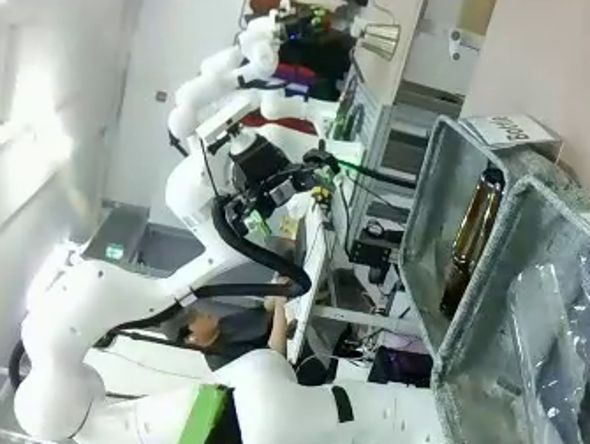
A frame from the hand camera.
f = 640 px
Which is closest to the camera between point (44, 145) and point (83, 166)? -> point (44, 145)
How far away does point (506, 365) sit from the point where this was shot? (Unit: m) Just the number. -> 0.57
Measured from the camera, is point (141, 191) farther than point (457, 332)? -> Yes
